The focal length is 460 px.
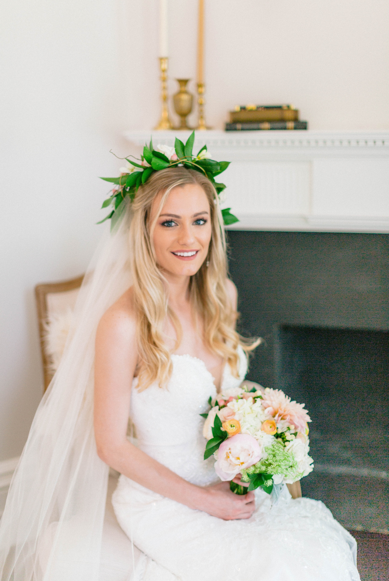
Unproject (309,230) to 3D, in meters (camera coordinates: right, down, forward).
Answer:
(0.55, -0.29, 2.21)

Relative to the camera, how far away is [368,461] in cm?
197

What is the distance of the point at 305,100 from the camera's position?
82.7 inches

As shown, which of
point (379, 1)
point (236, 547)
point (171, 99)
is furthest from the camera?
point (171, 99)

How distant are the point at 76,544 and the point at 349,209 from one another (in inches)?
65.8

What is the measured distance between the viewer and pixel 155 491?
147cm

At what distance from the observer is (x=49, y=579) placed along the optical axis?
51.1 inches

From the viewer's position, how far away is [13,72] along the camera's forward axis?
77.8 inches

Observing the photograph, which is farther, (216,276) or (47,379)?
(47,379)

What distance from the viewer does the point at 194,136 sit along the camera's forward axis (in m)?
1.87

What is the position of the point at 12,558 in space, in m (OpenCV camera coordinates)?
(-0.56, 0.83, 1.43)

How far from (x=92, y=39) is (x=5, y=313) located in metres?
1.37

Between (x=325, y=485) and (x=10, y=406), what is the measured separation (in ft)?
4.73

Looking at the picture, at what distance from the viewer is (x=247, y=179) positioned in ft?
7.24

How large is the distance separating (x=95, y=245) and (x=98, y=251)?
0.73 metres

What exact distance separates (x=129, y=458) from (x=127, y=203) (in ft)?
2.81

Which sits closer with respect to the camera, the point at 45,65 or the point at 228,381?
the point at 228,381

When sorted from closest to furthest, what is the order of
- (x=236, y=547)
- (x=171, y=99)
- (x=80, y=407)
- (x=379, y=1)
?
(x=236, y=547) → (x=80, y=407) → (x=379, y=1) → (x=171, y=99)

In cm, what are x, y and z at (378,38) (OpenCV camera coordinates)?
(77, -105, 192)

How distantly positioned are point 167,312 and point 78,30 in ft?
4.84

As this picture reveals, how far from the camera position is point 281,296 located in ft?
7.64

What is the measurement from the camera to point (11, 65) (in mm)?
1966
